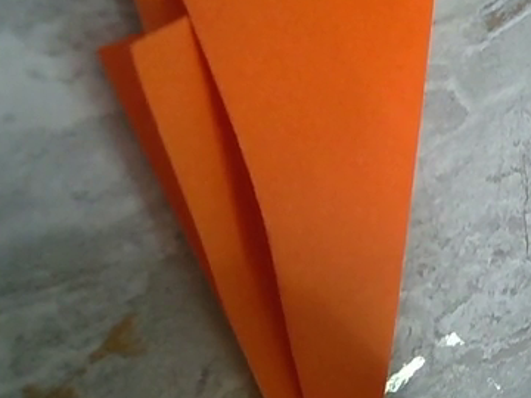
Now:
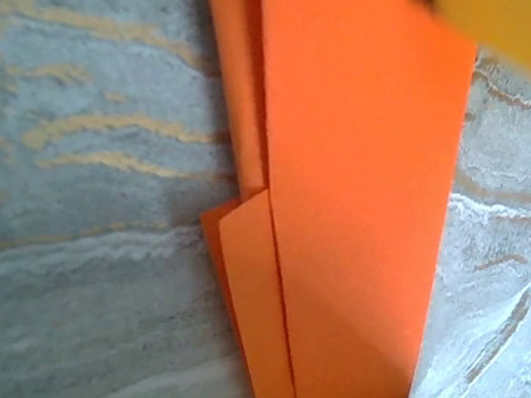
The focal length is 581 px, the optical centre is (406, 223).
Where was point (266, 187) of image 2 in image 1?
moved
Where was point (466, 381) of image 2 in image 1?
[489, 24]
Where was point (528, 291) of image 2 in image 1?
out of view
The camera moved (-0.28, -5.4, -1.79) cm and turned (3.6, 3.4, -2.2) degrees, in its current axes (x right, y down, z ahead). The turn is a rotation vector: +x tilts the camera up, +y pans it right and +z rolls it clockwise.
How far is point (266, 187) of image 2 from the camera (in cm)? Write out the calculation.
In image 1: it moved, so can't triangulate
Depth ≈ 6.1 cm
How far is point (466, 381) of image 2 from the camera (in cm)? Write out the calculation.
In image 1: (489, 24)
Lens distortion: small
Corrected for the turn = (489, 24) rotated by (-3.6, -3.4, 2.2) degrees = (460, 68)
Shift in y = 68 − 381 = -313 px
Pixels from centre = 68 − 223 = -155 px
Depth = (focal length × move down − pixels from centre × move ahead) ÷ shift = (581 × (-5.4) − (-155) × (-1.79)) ÷ (-313) = (-3137.4 − 277.45) ÷ (-313) = -3414.85 ÷ (-313) = 10.9 cm
